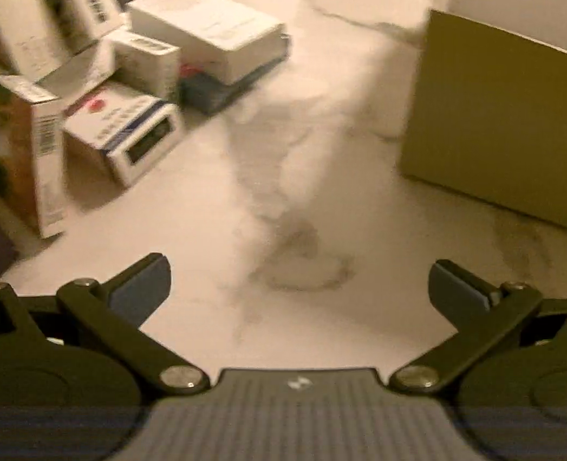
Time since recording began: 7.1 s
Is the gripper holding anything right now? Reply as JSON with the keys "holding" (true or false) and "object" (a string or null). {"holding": false, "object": null}
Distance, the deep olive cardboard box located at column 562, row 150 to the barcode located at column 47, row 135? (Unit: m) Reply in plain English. It comes to 0.283 m.
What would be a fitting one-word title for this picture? Boxes
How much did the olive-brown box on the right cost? Can't tell from a photo.
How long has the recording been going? 7.1 s
